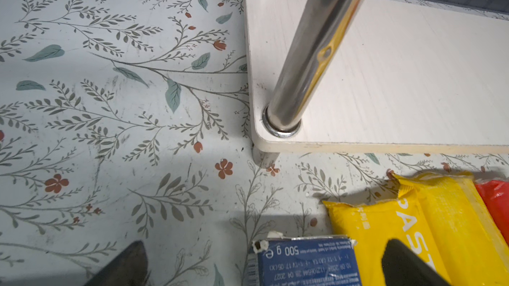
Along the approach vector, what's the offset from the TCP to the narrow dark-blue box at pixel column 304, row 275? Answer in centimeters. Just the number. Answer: 3.4
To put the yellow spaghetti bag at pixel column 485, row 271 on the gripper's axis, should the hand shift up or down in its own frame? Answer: down
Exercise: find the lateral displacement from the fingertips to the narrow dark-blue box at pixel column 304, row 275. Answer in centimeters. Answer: 2.6 right
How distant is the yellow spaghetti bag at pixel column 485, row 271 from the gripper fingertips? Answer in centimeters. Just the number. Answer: 20.8
